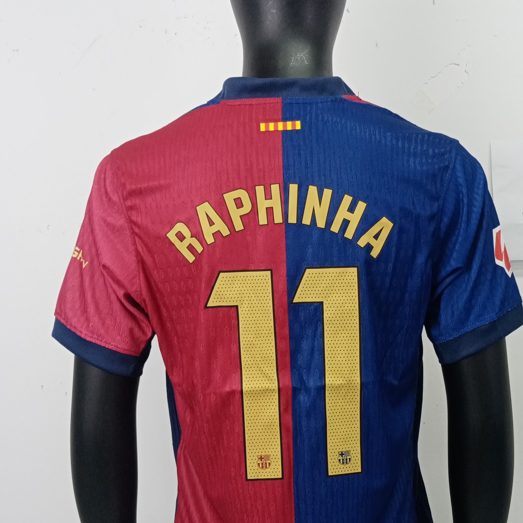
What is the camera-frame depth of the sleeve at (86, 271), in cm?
94.5
